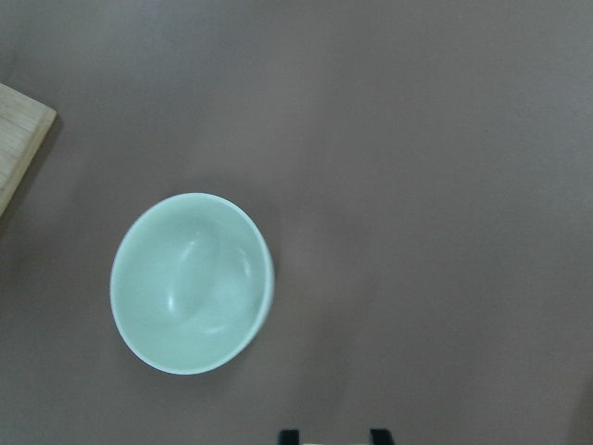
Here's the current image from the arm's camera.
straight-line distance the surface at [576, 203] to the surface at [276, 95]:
26 centimeters
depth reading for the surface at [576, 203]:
31 centimeters
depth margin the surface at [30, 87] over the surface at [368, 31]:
11 centimeters
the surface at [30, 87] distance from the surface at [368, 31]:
39 centimeters
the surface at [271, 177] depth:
38 centimeters
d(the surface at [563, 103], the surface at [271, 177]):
24 centimeters
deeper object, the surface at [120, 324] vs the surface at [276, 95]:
The surface at [276, 95]
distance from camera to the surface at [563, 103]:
33 centimeters
